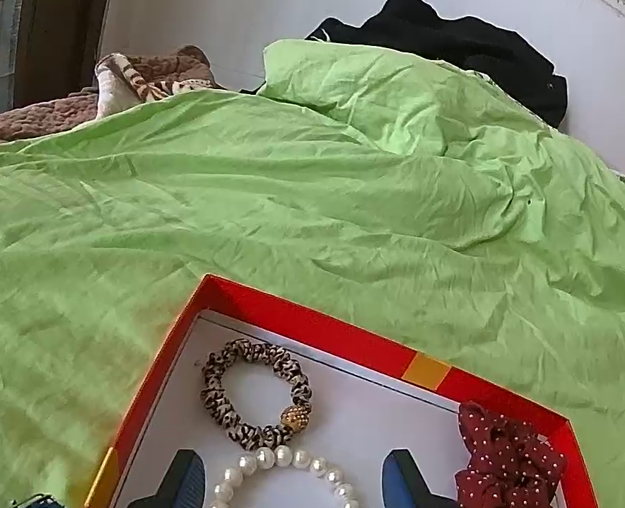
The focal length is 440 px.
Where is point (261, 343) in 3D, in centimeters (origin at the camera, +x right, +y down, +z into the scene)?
(-2.8, 4.8, 23.1)

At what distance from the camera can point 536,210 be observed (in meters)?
0.501

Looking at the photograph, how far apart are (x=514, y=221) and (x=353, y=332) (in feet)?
1.179

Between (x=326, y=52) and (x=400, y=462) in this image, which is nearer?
(x=400, y=462)

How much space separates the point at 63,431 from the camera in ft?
0.490

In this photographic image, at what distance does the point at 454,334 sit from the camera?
1.084ft

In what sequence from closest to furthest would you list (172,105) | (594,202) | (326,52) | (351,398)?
1. (351,398)
2. (172,105)
3. (594,202)
4. (326,52)

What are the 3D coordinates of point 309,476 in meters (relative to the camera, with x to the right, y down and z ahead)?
(-0.001, 0.099, 0.176)

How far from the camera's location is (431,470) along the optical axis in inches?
8.04

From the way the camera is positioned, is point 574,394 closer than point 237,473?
No

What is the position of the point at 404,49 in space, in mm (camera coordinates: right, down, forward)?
(137, -317, 601)

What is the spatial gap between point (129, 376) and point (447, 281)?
0.299 metres

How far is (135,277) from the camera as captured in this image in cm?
23.7

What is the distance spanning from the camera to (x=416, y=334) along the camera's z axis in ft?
1.017

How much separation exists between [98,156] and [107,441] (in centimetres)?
28.2

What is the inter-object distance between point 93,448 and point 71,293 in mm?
96

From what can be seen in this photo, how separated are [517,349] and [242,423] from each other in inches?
10.74

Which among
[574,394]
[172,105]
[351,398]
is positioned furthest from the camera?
[172,105]

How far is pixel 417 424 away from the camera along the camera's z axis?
0.229 meters

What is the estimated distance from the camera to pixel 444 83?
535 millimetres

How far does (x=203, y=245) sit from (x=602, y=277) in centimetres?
49.8

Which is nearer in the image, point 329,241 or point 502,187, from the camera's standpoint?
point 329,241

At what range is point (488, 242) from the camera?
494 mm
